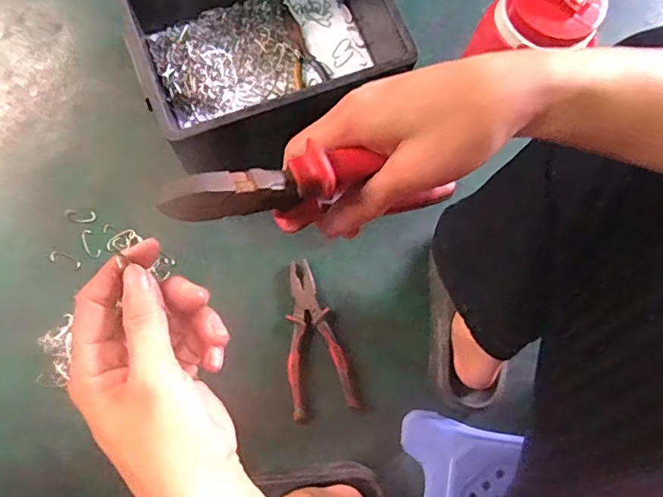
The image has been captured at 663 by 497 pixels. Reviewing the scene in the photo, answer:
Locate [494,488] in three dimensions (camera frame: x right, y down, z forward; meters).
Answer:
(0.160, 0.237, 0.530)

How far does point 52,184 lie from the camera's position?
28.17 inches

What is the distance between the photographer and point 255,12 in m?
0.786

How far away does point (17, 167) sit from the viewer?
71.7cm

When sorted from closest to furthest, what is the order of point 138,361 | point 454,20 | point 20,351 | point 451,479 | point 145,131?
point 138,361
point 451,479
point 20,351
point 145,131
point 454,20

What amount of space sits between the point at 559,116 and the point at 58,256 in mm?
649

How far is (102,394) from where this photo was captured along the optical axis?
9.25 inches

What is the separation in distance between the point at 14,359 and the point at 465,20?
83.2 centimetres

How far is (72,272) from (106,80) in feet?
0.926

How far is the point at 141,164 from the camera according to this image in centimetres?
71.8

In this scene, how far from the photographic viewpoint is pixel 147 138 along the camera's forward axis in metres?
0.723

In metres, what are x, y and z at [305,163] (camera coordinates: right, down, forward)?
(-0.012, -0.040, 0.244)

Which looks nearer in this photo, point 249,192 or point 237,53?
point 249,192

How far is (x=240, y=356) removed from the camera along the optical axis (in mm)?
667

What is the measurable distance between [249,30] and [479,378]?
581 millimetres

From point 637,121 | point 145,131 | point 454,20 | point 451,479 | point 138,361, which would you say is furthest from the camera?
point 454,20

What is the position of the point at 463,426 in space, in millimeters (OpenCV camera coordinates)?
(146, 199, 596)

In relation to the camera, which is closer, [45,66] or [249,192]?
[249,192]

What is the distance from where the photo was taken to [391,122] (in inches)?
9.42

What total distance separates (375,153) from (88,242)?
562 mm

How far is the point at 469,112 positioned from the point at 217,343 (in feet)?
0.514

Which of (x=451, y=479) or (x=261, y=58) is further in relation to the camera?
(x=261, y=58)

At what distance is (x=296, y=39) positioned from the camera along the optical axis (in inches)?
30.72
